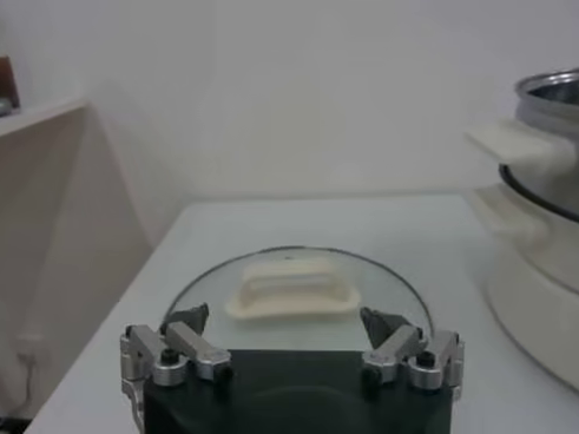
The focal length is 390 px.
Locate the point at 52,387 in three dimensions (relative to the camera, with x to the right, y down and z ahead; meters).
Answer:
(-0.629, 0.452, 0.990)

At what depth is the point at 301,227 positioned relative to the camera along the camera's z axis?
1.981ft

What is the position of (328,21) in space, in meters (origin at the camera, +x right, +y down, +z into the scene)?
(0.057, -0.289, 0.577)

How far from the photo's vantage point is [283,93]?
0.63 m

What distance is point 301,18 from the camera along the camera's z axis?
0.58 m

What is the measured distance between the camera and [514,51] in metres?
0.57

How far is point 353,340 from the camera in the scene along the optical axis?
391mm

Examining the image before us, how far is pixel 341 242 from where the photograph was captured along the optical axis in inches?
21.79

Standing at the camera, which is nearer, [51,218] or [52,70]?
[52,70]

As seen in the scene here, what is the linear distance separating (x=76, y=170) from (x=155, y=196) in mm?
158

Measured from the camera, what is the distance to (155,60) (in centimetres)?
62.0

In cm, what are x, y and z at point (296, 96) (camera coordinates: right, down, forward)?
(1.1, -19.4, 62.7)

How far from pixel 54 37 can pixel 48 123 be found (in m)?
0.15

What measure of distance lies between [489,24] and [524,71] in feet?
0.29

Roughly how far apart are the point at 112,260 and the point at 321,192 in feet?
1.51

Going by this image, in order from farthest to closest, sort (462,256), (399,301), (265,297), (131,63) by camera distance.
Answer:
(131,63)
(462,256)
(399,301)
(265,297)

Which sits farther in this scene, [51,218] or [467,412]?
[51,218]

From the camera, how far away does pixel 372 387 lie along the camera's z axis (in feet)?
0.46

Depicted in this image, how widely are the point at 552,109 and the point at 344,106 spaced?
1.242 feet

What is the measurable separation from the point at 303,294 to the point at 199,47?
0.43 metres

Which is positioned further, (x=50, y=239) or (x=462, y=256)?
(x=50, y=239)

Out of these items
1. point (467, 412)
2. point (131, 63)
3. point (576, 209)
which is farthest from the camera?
point (131, 63)

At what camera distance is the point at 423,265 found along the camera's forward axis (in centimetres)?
49.2
